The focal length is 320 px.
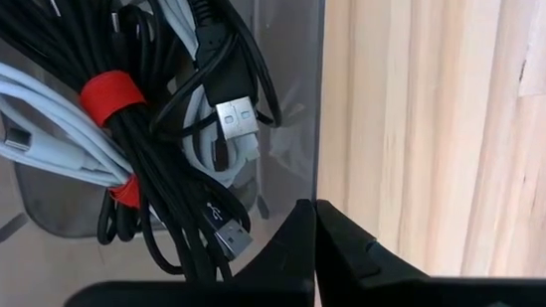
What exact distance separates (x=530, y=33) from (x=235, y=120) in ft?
0.624

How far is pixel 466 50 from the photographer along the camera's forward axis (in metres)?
0.185

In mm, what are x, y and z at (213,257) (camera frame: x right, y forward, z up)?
(-26, 140, -45)

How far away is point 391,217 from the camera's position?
20.9cm

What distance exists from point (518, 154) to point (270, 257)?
0.737ft

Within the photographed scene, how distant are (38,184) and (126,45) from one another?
8.7 centimetres

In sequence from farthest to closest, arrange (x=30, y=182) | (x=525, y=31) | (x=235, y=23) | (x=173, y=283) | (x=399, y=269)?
(x=525, y=31)
(x=30, y=182)
(x=235, y=23)
(x=399, y=269)
(x=173, y=283)

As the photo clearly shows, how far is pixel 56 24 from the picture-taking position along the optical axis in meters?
0.128

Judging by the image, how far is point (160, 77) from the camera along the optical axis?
0.457 ft

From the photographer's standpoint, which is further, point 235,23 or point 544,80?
point 544,80

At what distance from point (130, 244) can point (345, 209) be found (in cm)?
12.8

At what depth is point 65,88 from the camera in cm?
15.0

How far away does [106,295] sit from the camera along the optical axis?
0.113 ft

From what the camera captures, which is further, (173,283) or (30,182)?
(30,182)

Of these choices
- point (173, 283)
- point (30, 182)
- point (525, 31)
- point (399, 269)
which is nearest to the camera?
point (173, 283)

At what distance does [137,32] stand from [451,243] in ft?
0.770

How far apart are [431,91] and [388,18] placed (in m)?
0.051

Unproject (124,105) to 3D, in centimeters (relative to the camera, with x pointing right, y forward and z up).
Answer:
(-5.7, 12.6, 1.8)

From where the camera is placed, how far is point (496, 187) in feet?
0.711

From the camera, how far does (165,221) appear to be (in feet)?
0.439

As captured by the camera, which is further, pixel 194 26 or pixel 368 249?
pixel 194 26

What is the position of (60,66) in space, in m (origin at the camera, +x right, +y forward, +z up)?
(-0.083, 0.129, 0.034)

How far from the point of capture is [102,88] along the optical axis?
12.6 cm
